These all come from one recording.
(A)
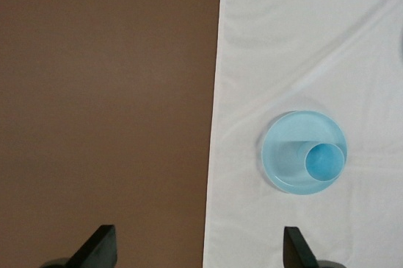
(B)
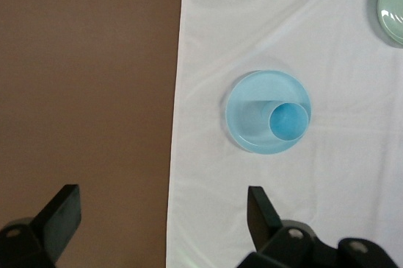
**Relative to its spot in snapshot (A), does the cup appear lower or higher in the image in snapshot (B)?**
Higher.

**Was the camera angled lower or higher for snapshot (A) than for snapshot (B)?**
Higher.

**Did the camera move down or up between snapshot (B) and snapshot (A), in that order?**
Up.

